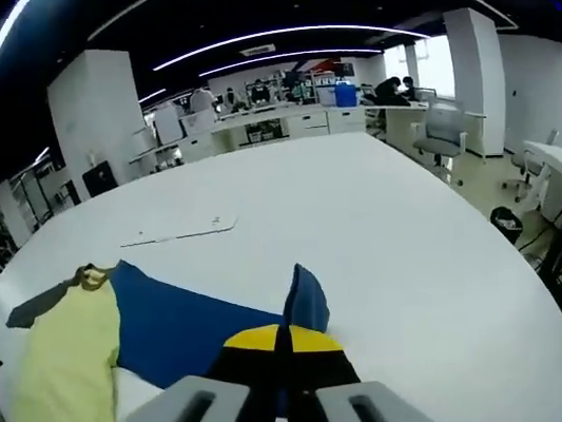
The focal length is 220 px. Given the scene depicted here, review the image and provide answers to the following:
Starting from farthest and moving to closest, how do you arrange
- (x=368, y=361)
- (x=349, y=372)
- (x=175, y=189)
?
(x=175, y=189) > (x=368, y=361) > (x=349, y=372)

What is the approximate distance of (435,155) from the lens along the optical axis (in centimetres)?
176.2

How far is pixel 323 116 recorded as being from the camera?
1965mm

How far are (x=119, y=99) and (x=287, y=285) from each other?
3224mm

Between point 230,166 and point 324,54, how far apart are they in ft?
20.11

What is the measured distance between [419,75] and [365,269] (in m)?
5.63

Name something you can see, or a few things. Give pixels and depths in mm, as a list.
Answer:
- blue sleeve [194,337]: 196 mm
- white table [405,214]: 316 mm

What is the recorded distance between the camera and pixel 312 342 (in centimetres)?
8.6

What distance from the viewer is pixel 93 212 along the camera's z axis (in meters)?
0.70

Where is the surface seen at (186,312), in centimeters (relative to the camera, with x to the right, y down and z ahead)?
(-11.3, 12.0, 22.8)

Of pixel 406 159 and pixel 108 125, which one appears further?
pixel 108 125

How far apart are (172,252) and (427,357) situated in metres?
0.39

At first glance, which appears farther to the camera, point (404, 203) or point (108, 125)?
point (108, 125)

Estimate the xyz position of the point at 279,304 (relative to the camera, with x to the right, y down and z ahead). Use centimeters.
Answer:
(-0.1, 10.0, 22.4)

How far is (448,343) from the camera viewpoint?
0.13 m

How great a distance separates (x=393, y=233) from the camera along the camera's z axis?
0.930 feet

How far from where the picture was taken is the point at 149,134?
2.11 metres

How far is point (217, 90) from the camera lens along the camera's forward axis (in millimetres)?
5321
